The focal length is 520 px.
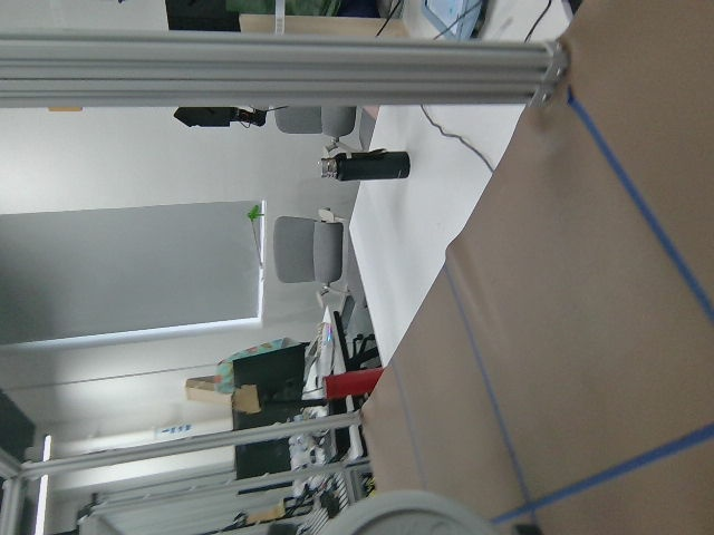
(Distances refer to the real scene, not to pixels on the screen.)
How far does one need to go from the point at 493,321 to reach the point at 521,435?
0.163 m

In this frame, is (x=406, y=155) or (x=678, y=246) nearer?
(x=678, y=246)

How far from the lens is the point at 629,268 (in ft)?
1.658

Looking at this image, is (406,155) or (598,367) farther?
(406,155)

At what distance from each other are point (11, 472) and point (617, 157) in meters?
1.467

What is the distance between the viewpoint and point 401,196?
1.382 meters

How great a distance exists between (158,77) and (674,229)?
1.566 feet

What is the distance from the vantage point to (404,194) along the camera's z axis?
4.471 ft

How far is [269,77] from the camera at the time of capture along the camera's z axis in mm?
485

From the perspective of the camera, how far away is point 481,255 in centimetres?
78.6

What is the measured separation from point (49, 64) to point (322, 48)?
233 millimetres

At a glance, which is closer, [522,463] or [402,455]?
[522,463]

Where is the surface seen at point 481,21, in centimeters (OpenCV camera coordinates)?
(21.6, -43.0, 90.6)

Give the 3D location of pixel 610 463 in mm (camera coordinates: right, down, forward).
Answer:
(270, 212, 552)

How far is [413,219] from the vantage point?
1316 mm

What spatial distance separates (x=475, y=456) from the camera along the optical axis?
0.855 metres

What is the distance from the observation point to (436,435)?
3.299 ft

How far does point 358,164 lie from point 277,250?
1969 mm

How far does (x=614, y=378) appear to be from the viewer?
1.766 feet

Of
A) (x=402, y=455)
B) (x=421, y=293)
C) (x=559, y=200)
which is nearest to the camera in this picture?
(x=559, y=200)

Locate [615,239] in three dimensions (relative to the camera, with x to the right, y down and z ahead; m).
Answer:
(0.259, -0.027, 0.520)

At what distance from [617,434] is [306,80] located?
18.92 inches

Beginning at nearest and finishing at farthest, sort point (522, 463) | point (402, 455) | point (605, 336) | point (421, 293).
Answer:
1. point (605, 336)
2. point (522, 463)
3. point (402, 455)
4. point (421, 293)
